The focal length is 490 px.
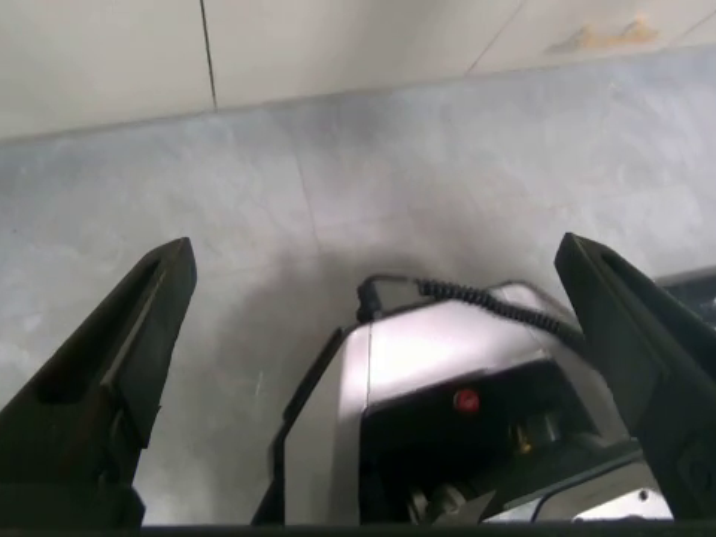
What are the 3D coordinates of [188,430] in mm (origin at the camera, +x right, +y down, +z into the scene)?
(-255, 243, 711)

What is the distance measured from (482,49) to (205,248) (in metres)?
0.529

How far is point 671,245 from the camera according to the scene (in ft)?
3.193

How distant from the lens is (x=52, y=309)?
2.269ft

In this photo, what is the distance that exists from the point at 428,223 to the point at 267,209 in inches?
10.99

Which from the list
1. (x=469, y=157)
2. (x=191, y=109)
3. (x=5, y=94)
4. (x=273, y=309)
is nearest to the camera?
(x=5, y=94)

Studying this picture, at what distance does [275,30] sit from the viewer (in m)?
0.559

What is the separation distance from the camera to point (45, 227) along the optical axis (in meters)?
0.710

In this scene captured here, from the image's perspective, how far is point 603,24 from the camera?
77.7 cm

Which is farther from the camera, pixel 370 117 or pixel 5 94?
pixel 370 117

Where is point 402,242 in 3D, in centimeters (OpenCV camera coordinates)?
(7.3, -4.3, 83.7)

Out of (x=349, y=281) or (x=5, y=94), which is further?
(x=349, y=281)

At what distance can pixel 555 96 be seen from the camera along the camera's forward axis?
0.970m

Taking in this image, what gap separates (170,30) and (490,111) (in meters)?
0.611

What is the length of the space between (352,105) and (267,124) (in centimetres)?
15.4

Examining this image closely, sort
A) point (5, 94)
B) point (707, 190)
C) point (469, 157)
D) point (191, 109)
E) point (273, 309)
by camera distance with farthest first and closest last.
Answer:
1. point (707, 190)
2. point (469, 157)
3. point (273, 309)
4. point (191, 109)
5. point (5, 94)

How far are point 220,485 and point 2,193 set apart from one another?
1.797ft

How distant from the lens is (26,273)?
0.691m

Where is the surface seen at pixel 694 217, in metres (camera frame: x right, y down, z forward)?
(0.684, -0.105, 0.999)

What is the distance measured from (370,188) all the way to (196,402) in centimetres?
44.7

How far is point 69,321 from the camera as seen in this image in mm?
692

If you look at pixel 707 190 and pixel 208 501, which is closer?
pixel 208 501

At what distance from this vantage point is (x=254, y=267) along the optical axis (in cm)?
77.4
